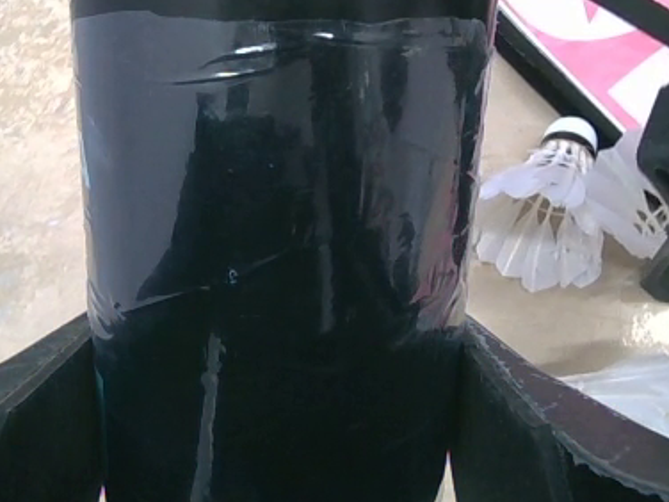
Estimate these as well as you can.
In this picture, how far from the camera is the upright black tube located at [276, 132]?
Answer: About 3.3 inches from the camera.
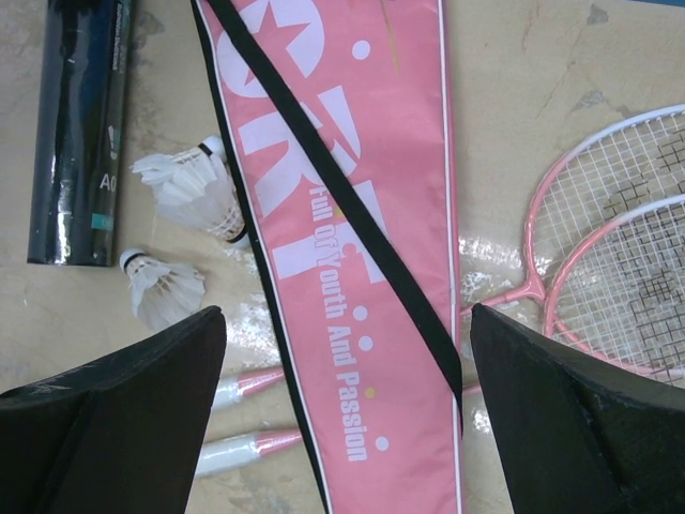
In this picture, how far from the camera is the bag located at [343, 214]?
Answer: About 13.8 inches from the camera.
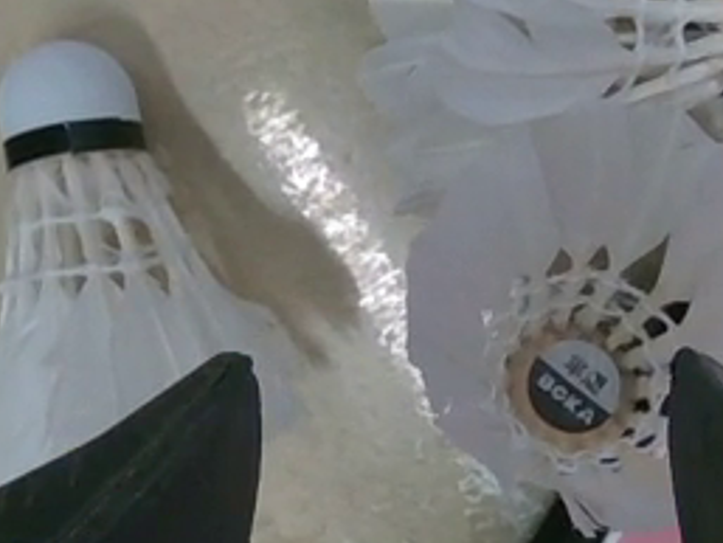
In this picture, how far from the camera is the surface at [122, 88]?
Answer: About 8.5 inches from the camera.
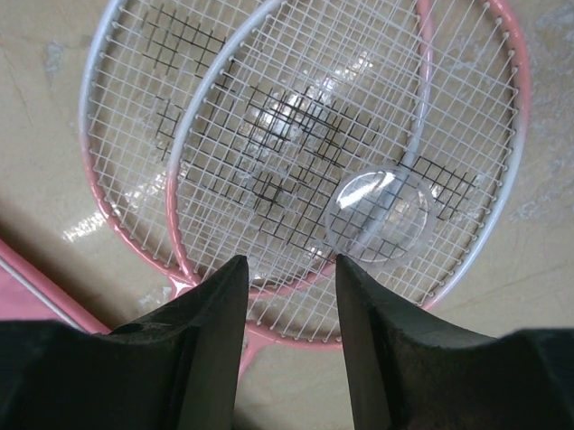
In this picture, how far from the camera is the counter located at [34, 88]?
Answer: About 8.8 inches from the camera.
